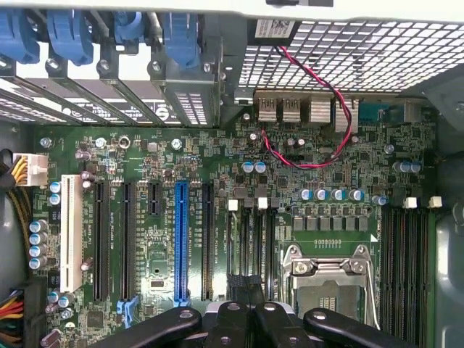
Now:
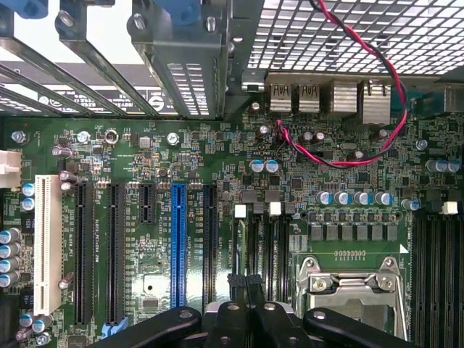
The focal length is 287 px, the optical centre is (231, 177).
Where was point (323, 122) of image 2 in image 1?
[305, 130]
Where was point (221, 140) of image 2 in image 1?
[217, 145]
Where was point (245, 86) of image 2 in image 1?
[237, 101]
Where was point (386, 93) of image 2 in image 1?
[355, 107]
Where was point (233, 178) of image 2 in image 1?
[227, 178]
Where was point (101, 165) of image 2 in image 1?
[116, 166]
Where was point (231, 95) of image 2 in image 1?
[226, 106]
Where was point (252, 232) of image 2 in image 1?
[244, 223]
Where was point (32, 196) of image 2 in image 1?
[59, 193]
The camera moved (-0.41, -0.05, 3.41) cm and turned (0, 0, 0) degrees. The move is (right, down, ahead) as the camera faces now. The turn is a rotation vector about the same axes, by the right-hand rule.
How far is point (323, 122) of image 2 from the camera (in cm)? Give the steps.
In image 1: (305, 130)
Lens distortion: small
With the camera's turn undone = (305, 130) rotated by (0, 0, 0) degrees = (305, 130)
Parallax in x = 305 - 323 = -18 px
Pixels from centre = 305 - 231 = 74 px
Depth = (focal length * move right - pixels from centre * move ahead) / parallax = (287 * (-0.41) - 74 * 3.41) / (-18) = (-117.67 - 252.34) / (-18) = -370.01 / (-18) = 20.6 cm
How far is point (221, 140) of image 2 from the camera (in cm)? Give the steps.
In image 1: (217, 145)
Lens distortion: small
With the camera's turn undone = (217, 145) rotated by (0, 0, 0) degrees = (217, 145)
Parallax in y = 145 - 140 = 5 px, too small to triangulate
Depth: about 19.4 cm
